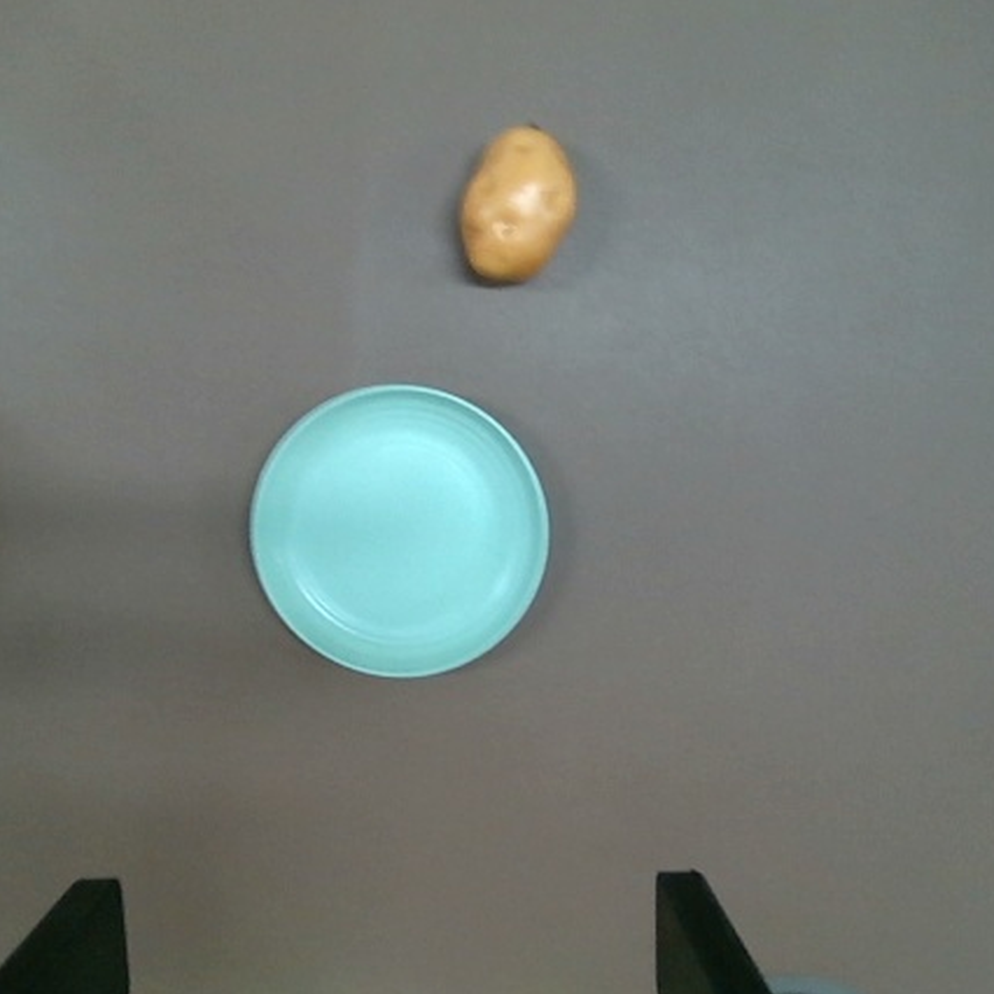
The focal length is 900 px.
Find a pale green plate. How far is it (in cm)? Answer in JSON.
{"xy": [402, 519], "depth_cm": 61.6}
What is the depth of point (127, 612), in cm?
64.0
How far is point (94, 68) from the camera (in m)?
0.57
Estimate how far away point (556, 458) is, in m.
0.62
